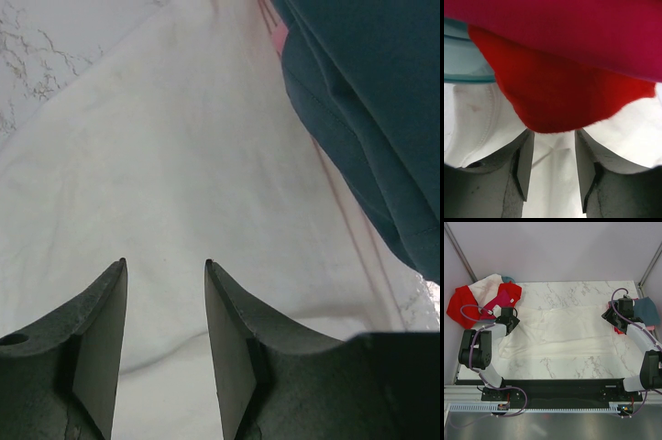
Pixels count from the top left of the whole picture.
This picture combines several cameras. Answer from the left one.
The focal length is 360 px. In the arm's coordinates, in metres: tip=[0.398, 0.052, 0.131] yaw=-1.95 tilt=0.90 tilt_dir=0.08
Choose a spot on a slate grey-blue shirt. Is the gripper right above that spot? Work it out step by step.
Slate grey-blue shirt: pixel (391, 119)
Spot straight below the gripper: (248, 236)
Offset right in the image ≈ 0.081 m
Offset up in the image ≈ 0.061 m
Image right, in the arm's axes = (cos(yaw), sin(yaw)) = (cos(-1.95), sin(-1.95)) = (-0.370, -0.929)
Image up, in the arm's axes = (-sin(yaw), cos(yaw)) = (0.929, -0.370)
Move = offset right * image right + offset up * image up = 0.081 * (-0.370, -0.929) + 0.061 * (0.929, -0.370) = (0.027, -0.098) m
Goal = tip + move = (0.398, 0.052) + (0.027, -0.098) = (0.425, -0.046) m
Distance to move = sqrt(0.027^2 + (-0.098)^2) = 0.102 m
Lined up (within 0.02 m)? 0.102 >= 0.02, so no
